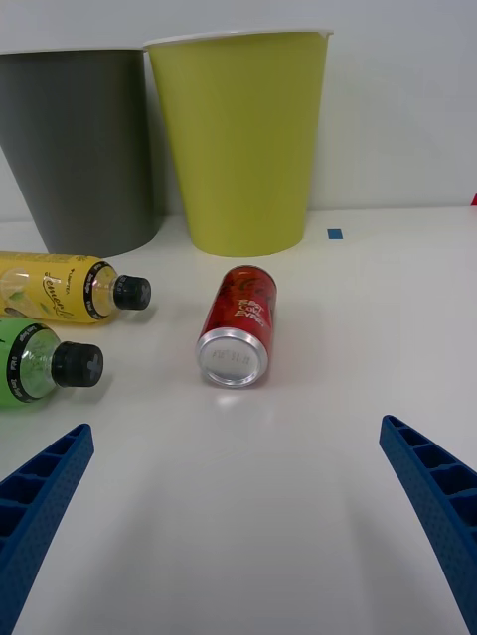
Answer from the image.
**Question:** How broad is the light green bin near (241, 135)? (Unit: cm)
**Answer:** about 17.5 centimeters

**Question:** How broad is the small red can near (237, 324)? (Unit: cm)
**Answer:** about 5.0 centimeters

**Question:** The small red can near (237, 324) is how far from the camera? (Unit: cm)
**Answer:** about 26.7 centimeters

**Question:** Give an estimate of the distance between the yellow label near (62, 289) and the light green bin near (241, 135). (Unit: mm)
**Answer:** about 237 millimeters

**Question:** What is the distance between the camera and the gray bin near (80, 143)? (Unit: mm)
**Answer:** about 426 millimeters

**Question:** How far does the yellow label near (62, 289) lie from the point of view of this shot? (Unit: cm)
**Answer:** about 34.0 centimeters

